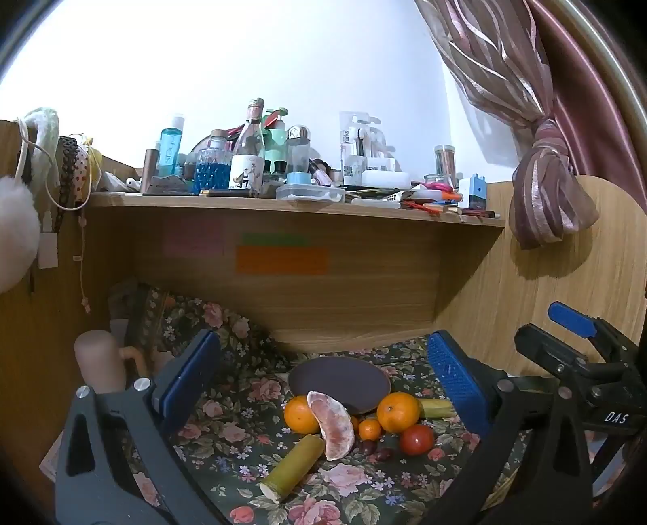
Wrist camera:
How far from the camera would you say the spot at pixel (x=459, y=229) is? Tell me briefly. Close to 0.548 m.
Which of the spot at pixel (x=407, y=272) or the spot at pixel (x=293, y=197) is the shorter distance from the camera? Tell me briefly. The nearer one is the spot at pixel (x=293, y=197).
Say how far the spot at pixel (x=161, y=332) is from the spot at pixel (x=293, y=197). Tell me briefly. Estimated: 0.328 m.
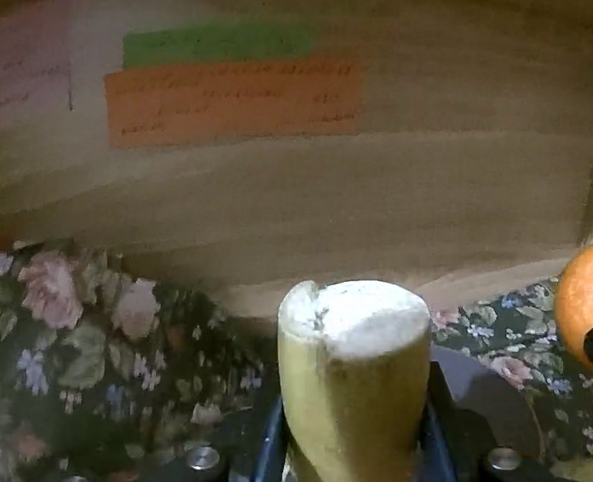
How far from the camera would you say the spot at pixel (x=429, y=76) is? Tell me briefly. Close to 0.361 m.
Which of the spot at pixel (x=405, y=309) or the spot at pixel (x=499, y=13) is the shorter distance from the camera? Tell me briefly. The nearer one is the spot at pixel (x=405, y=309).
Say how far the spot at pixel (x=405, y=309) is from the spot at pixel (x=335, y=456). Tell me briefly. Estimated: 0.036 m.
